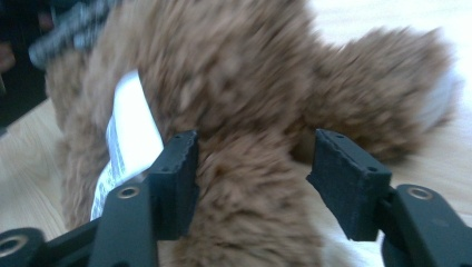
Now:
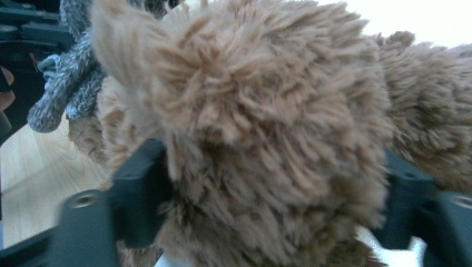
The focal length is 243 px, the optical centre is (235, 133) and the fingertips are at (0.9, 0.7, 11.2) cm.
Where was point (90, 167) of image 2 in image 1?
[54, 169]
